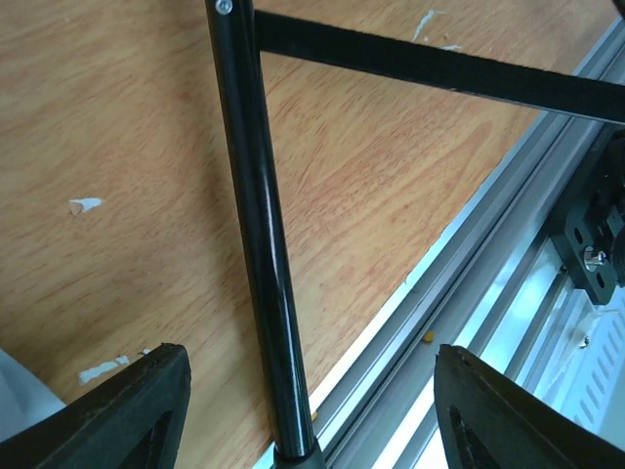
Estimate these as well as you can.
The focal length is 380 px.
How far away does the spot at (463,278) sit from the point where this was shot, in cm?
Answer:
20.7
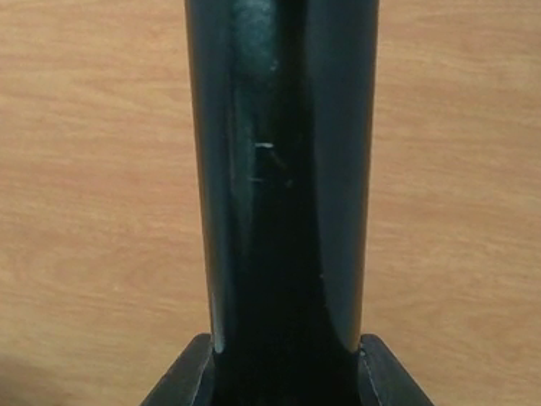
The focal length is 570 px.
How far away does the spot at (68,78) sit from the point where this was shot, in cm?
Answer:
56.6
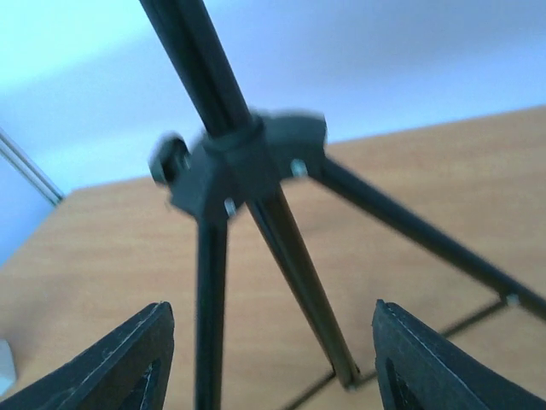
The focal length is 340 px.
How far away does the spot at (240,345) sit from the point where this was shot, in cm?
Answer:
36.7
